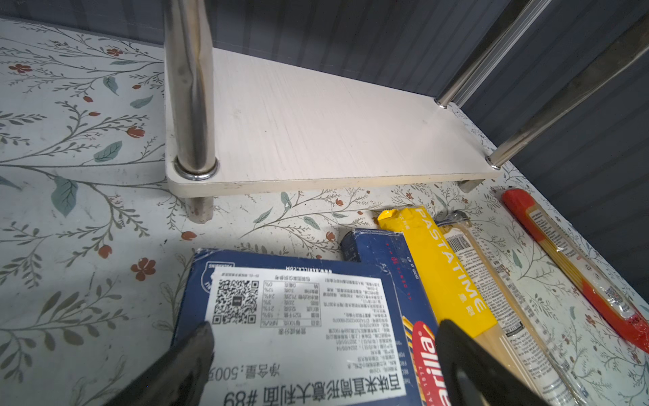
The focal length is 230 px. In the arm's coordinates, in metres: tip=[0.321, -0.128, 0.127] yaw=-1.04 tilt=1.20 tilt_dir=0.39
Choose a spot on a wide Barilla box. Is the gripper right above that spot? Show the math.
Wide Barilla box: at (312, 341)
Where the gripper would land: (298, 353)
Offset right in the picture ≈ 0.008 m
Offset up in the picture ≈ 0.006 m
Picture right, in the arm's axes = (cos(yaw), sin(yaw)) = (cos(-1.04), sin(-1.04)) = (0.506, -0.862)
Picture up, in the arm's axes = (-sin(yaw), cos(yaw)) = (0.862, 0.506)
Move = offset right · picture right + offset up · picture up = 0.008 · (0.506, -0.862) + 0.006 · (0.862, 0.506) = (0.009, -0.004) m
New position = tip + move = (0.321, -0.128) + (0.009, -0.004) = (0.330, -0.132) m
Length of the move = √(0.009² + (-0.004)²) = 0.010 m
Lined up (within 0.02 m)? 0.010 < 0.02, so yes
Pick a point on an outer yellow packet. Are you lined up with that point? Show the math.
Outer yellow packet: at (456, 299)
Where the gripper would land: (298, 353)
Offset right in the picture ≈ 0.187 m
Offset up in the picture ≈ 0.063 m
Picture right, in the arm's axes = (cos(yaw), sin(yaw)) = (cos(-1.04), sin(-1.04)) = (0.506, -0.862)
Picture up, in the arm's axes = (-sin(yaw), cos(yaw)) = (0.862, 0.506)
Move = offset right · picture right + offset up · picture up = 0.187 · (0.506, -0.862) + 0.063 · (0.862, 0.506) = (0.149, -0.129) m
New position = tip + move = (0.321, -0.128) + (0.149, -0.129) = (0.470, -0.257) m
Length of the move = √(0.149² + (-0.129)²) = 0.197 m
Lined up (within 0.02 m)? 0.197 ≥ 0.02, so no
